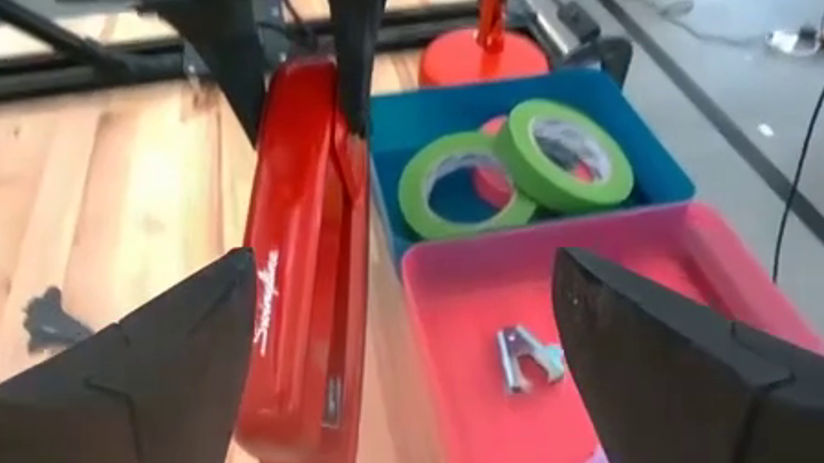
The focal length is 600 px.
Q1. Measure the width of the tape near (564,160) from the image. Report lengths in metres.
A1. Approximately 0.116 metres.

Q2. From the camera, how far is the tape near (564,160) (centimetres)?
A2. Approximately 50.9 centimetres.

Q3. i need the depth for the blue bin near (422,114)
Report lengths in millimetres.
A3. Approximately 584 millimetres.

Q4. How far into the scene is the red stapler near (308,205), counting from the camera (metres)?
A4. Approximately 0.223 metres.

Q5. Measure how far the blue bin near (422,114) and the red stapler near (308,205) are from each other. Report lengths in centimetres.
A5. Approximately 37.7 centimetres.

